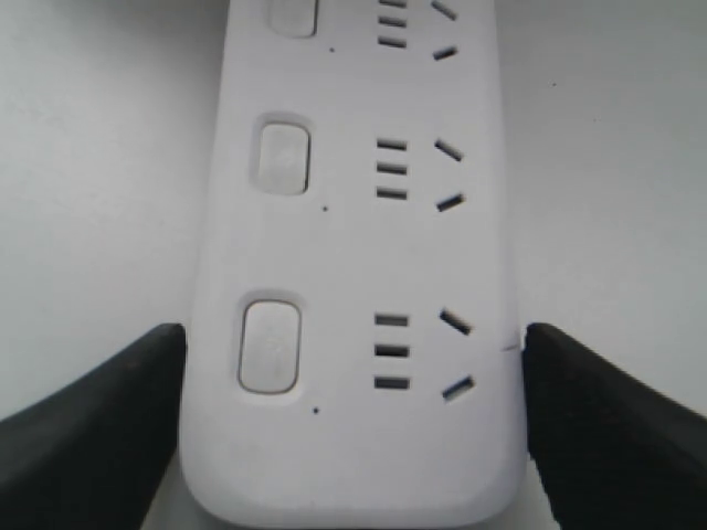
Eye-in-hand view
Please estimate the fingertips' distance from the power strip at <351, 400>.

12 millimeters

